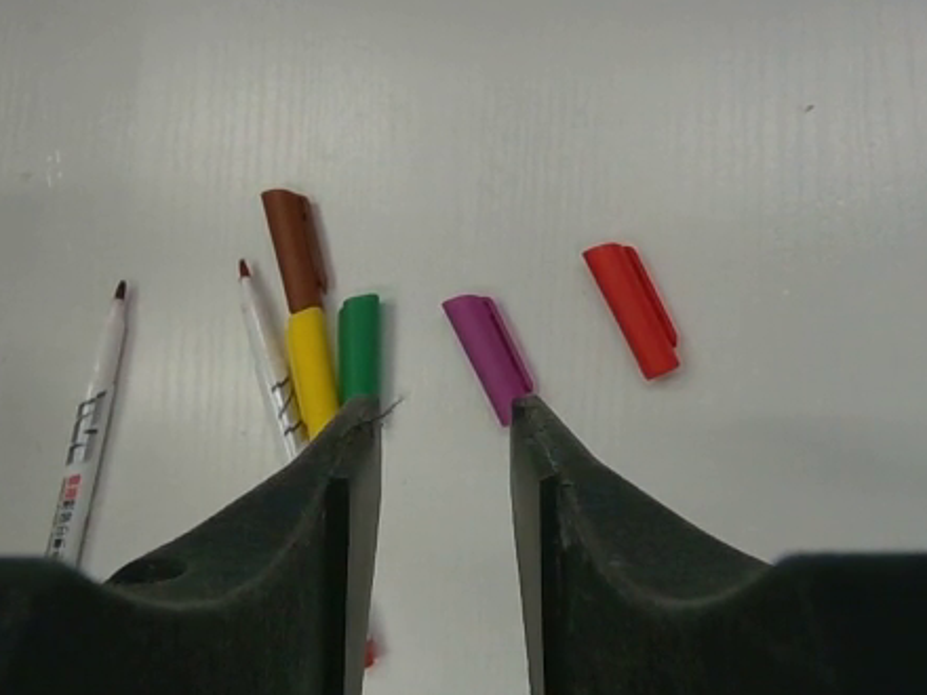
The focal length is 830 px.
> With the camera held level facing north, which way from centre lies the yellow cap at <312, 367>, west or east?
West.
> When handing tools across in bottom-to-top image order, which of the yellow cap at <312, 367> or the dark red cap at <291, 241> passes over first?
The yellow cap.
